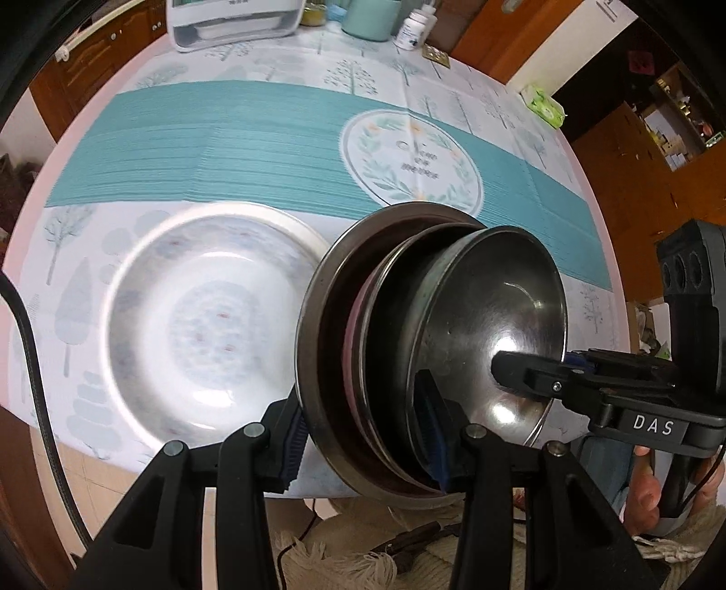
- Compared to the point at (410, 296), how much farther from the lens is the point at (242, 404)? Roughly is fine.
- Roughly 0.09 m
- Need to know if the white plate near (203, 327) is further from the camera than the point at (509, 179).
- No
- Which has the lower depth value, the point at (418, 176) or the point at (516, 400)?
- The point at (516, 400)
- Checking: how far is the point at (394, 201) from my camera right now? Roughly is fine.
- Roughly 0.28 m
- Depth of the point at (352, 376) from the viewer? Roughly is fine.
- Roughly 0.10 m
